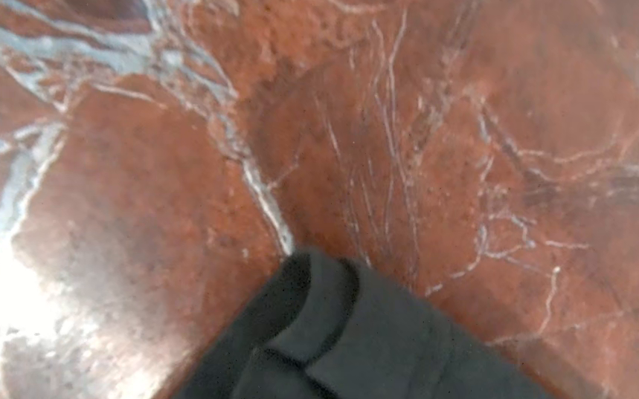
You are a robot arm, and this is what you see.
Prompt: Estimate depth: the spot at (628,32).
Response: Approx. 0.097m.

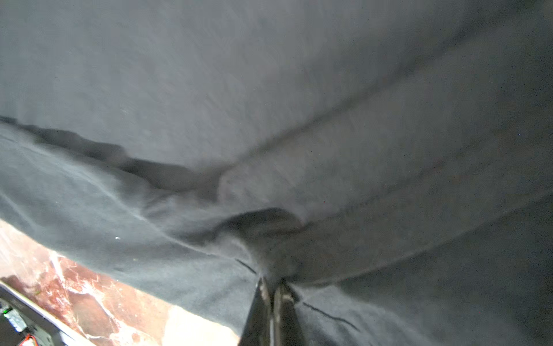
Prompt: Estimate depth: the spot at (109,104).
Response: Approx. 0.118m.

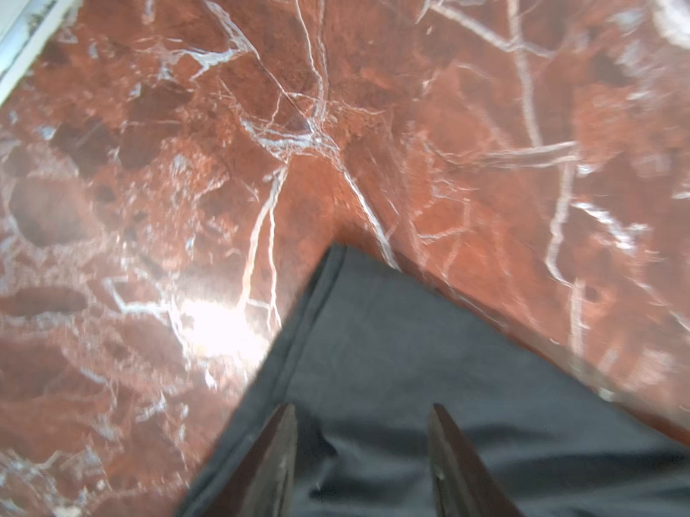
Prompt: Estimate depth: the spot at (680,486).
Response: Approx. 0.206m.

